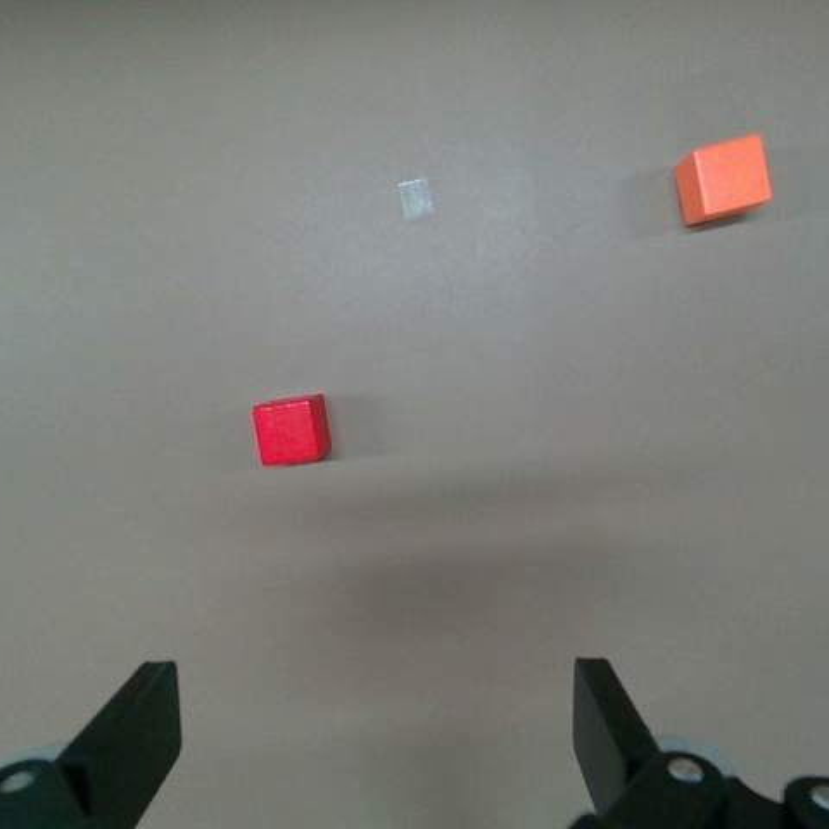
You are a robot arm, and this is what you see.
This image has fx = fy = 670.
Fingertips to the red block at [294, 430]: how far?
381 mm.
